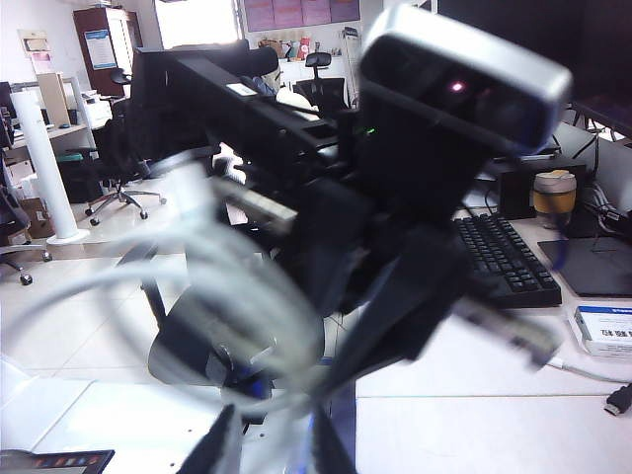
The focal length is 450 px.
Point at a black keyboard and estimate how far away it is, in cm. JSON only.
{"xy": [504, 261], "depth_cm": 85.2}
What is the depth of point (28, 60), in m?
4.56
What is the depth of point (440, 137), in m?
0.18
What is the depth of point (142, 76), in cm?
43.1
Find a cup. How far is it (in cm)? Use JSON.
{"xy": [554, 195], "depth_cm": 101.8}
